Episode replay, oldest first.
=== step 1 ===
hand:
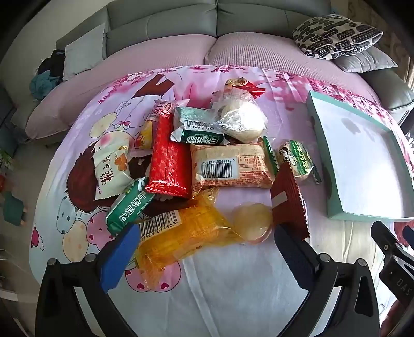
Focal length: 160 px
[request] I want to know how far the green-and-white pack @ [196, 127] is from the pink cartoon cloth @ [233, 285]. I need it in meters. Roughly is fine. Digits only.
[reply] 0.18
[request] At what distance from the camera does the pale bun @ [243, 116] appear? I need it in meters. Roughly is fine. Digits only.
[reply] 0.17
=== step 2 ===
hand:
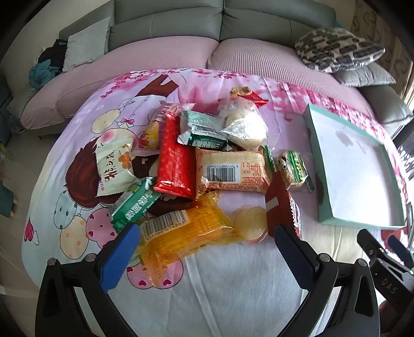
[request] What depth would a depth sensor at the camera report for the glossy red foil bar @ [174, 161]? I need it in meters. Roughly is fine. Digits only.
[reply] 0.18
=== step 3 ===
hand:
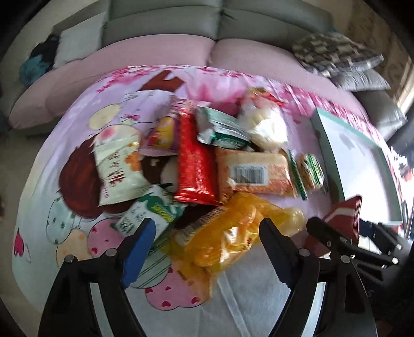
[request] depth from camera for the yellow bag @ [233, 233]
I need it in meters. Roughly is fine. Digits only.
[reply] 0.12
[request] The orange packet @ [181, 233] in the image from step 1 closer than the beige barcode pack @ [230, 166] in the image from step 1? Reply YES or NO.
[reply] YES
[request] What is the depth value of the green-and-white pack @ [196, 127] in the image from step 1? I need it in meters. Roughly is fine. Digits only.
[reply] 0.18
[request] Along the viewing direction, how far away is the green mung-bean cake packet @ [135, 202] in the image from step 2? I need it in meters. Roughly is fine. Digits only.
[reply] 0.15
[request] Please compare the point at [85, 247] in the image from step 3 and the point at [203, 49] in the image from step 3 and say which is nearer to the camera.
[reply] point at [85, 247] in the image from step 3
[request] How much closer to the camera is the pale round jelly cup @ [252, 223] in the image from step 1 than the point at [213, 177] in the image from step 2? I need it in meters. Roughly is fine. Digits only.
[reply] 0.04
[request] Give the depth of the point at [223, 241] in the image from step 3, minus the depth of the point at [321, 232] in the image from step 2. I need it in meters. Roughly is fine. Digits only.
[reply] -0.05
